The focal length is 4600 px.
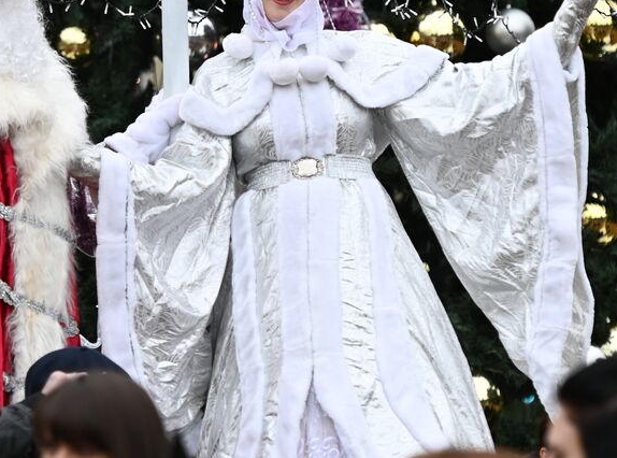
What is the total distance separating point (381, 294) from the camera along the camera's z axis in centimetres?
1201

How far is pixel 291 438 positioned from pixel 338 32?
141 cm

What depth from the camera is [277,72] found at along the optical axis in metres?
12.3

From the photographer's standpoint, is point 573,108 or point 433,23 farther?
point 433,23

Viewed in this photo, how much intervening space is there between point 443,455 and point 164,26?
6756mm

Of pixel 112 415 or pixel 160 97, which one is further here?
pixel 160 97

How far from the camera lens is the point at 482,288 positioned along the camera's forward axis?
12.5 meters

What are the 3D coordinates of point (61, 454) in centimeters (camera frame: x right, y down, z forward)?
(-40, 36, 742)

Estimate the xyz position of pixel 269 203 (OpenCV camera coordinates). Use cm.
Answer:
(-10, -7, 1225)

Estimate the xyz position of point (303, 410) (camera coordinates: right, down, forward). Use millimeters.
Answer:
(-12, 463, 11771)

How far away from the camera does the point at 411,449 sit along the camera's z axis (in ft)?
38.2

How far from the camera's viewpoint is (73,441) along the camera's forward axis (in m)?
7.41

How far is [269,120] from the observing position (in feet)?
40.3

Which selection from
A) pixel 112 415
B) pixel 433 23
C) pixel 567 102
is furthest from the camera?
pixel 433 23

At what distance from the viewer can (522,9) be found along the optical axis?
54.7 feet

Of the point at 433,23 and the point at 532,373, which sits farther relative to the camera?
the point at 433,23

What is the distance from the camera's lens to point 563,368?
12.1 m

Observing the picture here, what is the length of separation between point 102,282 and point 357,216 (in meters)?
0.71

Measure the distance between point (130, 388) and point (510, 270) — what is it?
492 cm

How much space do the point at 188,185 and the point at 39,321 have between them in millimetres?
550

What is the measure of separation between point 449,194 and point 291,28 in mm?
639

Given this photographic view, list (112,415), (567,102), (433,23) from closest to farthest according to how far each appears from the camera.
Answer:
1. (112,415)
2. (567,102)
3. (433,23)

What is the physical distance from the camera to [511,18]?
16.0 m
